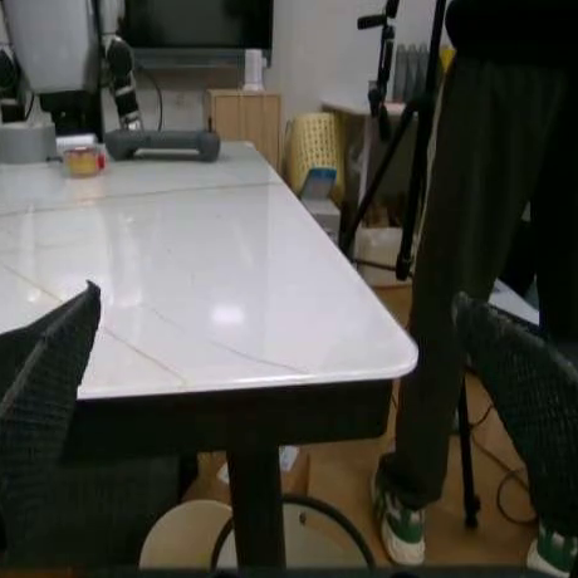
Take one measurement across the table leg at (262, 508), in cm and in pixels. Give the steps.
Actual size ≈ 4.2 cm
Endpoints: (233, 511), (280, 507)
Size in pixels = √((280 − 233)² + (511 − 507)²) = 47 px
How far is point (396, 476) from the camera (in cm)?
98.5
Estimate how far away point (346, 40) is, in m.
2.376
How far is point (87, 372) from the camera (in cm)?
23.0
